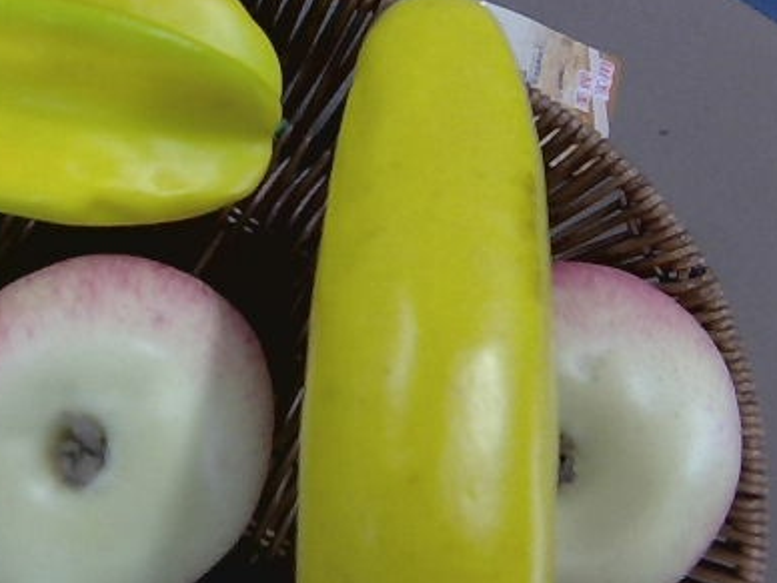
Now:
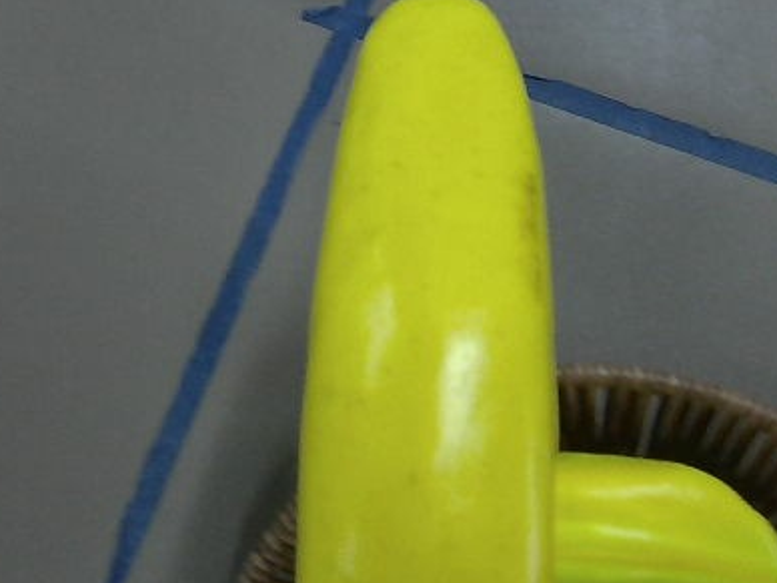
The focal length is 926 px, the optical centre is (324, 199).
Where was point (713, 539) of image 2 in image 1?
[189, 17]
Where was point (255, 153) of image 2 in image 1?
out of view
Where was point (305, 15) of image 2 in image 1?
out of view
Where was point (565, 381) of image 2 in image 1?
out of view
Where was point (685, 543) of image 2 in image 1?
[156, 12]
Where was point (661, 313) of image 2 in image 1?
out of view
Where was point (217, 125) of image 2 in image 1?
out of view
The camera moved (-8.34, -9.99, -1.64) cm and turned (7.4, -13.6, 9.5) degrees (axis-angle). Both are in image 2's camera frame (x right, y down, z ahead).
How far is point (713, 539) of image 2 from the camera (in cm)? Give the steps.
Same point in image 1: (189, 17)
Lens distortion: small
With the camera's turn undone = (189, 17) rotated by (-7.4, 13.6, -9.5) degrees = (392, 146)
Parallax in y = 146 - 539 = -393 px
Pixels from centre = 146 - 199 = -53 px
Depth = (focal length * move down - pixels from centre * move ahead) / parallax = (926 * (-9.99) - (-53) * (-1.64)) / (-393) = (-9250.74 - 86.92) / (-393) = -9337.66 / (-393) = 23.8 cm
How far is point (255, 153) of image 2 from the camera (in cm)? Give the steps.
Same point in image 1: out of view, so can't triangulate
Depth ~ 33.7 cm
